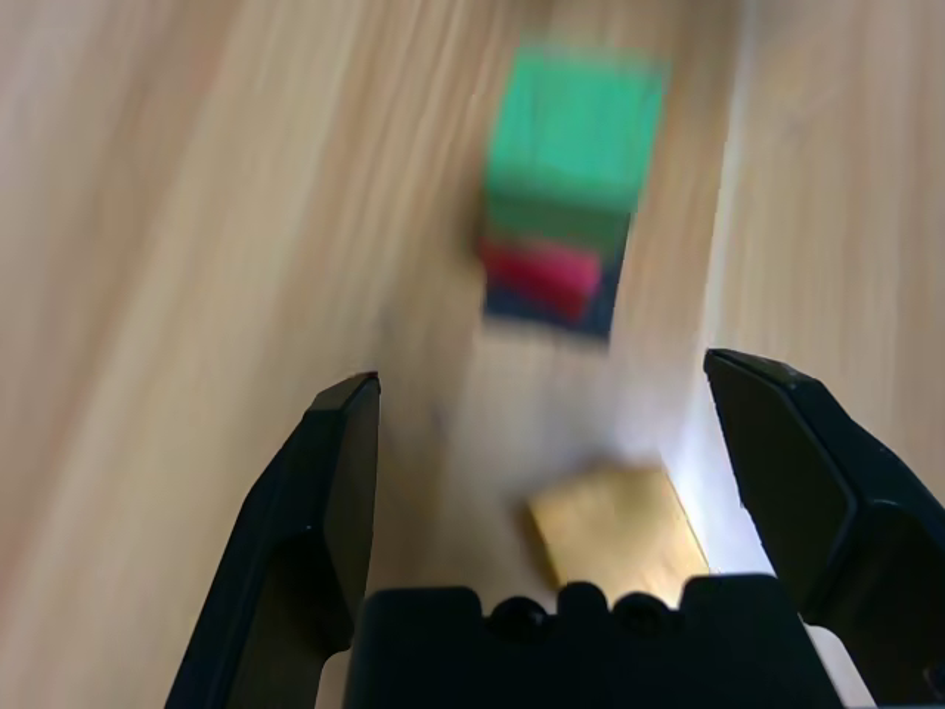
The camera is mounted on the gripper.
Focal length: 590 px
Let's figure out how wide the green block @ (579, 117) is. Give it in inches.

Just about 1.7 inches.

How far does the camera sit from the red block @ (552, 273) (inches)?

Roughly 7.9 inches.

